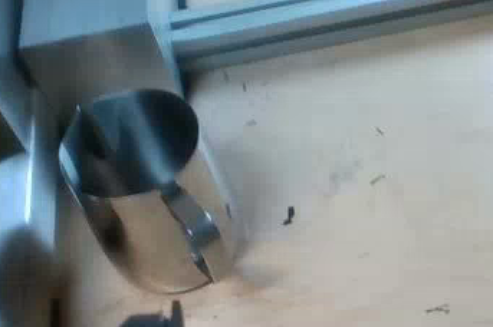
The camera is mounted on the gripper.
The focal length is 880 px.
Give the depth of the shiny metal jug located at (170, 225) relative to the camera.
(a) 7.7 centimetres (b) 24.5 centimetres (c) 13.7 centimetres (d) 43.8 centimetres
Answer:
d
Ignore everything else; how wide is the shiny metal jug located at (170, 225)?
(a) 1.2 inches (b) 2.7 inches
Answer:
b
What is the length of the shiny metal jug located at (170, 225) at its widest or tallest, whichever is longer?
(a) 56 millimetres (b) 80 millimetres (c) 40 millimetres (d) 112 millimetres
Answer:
d
